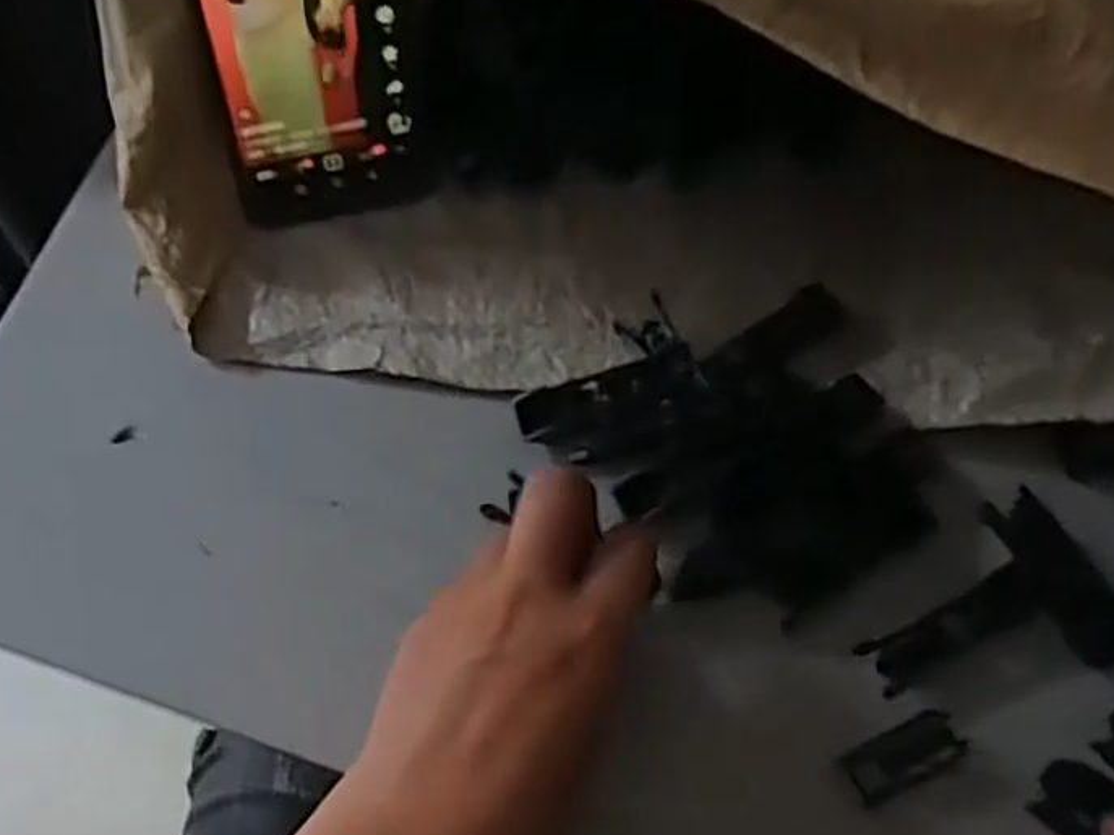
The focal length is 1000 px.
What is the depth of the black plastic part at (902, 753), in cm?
33.0
